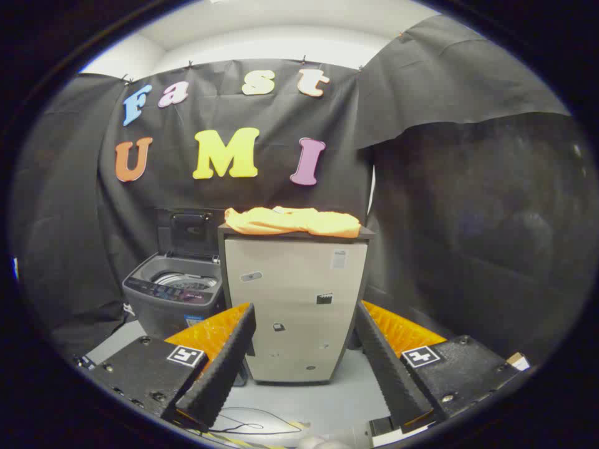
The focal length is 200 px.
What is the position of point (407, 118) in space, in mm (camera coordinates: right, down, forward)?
(385, -444, 550)

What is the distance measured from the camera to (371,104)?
79.9 cm

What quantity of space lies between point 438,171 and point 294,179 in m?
0.710

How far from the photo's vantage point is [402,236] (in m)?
0.803

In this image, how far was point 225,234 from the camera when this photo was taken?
45.6cm

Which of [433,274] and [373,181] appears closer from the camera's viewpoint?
[433,274]

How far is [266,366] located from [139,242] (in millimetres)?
1123

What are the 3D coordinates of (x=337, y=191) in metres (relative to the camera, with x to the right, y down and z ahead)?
(0.204, -0.206, 1.053)

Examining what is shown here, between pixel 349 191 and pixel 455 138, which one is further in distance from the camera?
pixel 349 191

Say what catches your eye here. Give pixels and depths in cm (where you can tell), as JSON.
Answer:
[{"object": "tall beige cabinet", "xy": [294, 299], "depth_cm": 50.7}, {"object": "thin cable", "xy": [254, 427]}, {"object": "orange garment", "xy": [293, 221], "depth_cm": 48.7}, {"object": "grey top-loading washing machine", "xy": [173, 293], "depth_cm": 48.5}]

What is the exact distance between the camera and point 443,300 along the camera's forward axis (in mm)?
559

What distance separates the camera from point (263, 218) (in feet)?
1.599

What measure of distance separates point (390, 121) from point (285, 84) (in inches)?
28.09

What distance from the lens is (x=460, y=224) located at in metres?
0.493

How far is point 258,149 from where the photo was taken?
985 millimetres

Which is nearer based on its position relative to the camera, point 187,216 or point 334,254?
point 334,254

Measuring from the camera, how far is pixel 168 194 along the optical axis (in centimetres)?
96.9

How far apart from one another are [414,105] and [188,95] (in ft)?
4.097
